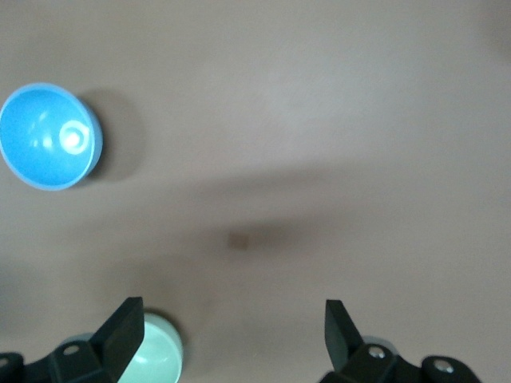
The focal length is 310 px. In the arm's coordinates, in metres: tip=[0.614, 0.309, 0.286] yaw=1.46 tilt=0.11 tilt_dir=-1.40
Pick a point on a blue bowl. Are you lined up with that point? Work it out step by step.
Blue bowl: at (50, 132)
Spot straight below the gripper: (268, 205)
Error right in the image: about -0.305 m
Error up in the image: about 0.108 m
Image right, in the arm's axes = (cos(yaw), sin(yaw)) = (cos(1.46), sin(1.46)) = (0.111, 0.994)
Image up, in the arm's axes = (-sin(yaw), cos(yaw)) = (-0.994, 0.111)
Move = error right * image right + error up * image up = -0.305 * (0.111, 0.994) + 0.108 * (-0.994, 0.111) = (-0.141, -0.291) m
Target = tip + move = (0.614, 0.309) + (-0.141, -0.291) = (0.473, 0.018) m
Distance to move = sqrt((-0.141)^2 + (-0.291)^2) = 0.323 m
Lined up (within 0.02 m)? 0.323 >= 0.02, so no
